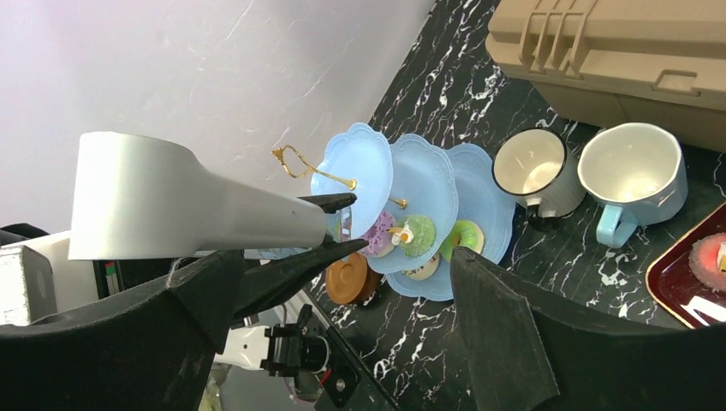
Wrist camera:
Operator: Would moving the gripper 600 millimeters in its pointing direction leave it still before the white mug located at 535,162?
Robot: nope
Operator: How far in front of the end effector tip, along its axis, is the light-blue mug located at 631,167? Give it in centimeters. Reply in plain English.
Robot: Along the tool axis, the light-blue mug located at 631,167 sits beyond the tool tip by 16.9 centimeters.
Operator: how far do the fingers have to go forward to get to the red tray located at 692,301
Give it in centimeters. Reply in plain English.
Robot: In the gripper's forward direction, the gap from the tips to the red tray located at 692,301 measures 7.7 centimeters.
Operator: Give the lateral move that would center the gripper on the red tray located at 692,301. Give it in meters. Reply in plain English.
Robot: The sideways correction needed to align the end effector with the red tray located at 692,301 is 0.336 meters to the right.
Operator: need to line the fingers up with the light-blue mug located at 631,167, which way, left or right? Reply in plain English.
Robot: In the photo, the light-blue mug located at 631,167 is found to the right of the gripper.
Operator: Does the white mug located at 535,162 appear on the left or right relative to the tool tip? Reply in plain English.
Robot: Relative to the end effector, the white mug located at 535,162 falls on the right.
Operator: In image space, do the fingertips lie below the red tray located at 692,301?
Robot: Nope.
